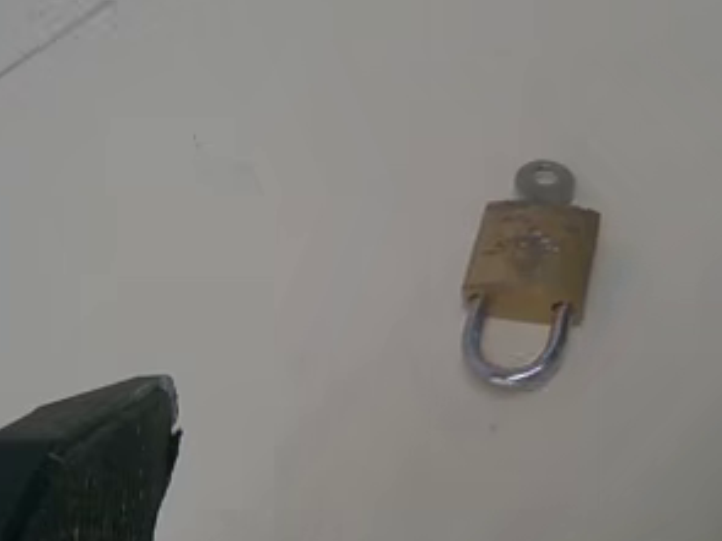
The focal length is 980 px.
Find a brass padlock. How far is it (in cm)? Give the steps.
Location: (537, 241)
Endpoints: (472, 261), (586, 290)
Span in the image = √((586 − 472)² + (290 − 261)²) = 118 px
Actual span ≈ 2.3 cm
Depth = focal length × actual span ÷ span in the image = 980 × 2.3 ÷ 118 = 19.1 cm
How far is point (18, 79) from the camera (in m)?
0.274
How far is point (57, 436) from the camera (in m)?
0.075
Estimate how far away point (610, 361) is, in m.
0.180
